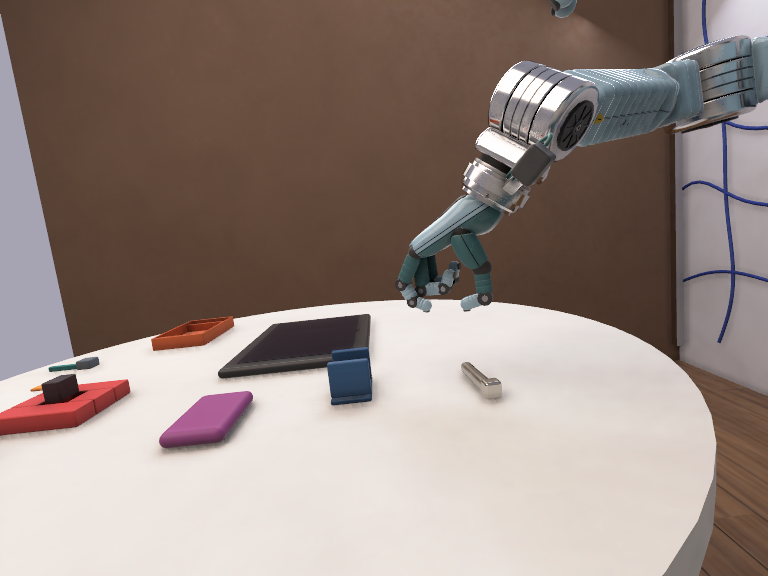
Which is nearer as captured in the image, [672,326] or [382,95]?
[382,95]

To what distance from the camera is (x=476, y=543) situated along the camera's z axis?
20.1 centimetres

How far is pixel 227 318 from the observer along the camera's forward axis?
840 mm

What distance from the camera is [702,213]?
2037 mm

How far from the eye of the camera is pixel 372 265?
2201 mm

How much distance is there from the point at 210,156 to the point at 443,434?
219.0 centimetres

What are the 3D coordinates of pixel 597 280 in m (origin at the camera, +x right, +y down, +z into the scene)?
(1.189, -0.042, 2.237)

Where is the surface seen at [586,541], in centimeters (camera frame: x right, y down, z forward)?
(9.8, 12.3, 19.5)

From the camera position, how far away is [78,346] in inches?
87.62

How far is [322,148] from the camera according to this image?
211.5cm

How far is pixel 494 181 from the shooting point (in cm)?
34.6

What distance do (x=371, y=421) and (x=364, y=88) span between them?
2083 mm

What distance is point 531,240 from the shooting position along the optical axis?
2200 millimetres

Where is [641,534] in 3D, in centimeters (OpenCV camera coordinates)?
(12.6, 12.0, 19.6)

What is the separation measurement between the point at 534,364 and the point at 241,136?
6.841 ft

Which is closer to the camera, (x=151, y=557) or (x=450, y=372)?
(x=151, y=557)

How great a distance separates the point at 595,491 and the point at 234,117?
2293mm

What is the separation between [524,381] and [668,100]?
347mm

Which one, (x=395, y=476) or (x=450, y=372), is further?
(x=450, y=372)

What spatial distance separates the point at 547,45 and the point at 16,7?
2.676 m

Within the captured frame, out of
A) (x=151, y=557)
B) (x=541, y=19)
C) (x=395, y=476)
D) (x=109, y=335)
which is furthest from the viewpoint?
(x=109, y=335)

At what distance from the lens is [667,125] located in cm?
51.7

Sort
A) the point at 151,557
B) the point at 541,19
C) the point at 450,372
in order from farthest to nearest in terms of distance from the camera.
the point at 541,19
the point at 450,372
the point at 151,557
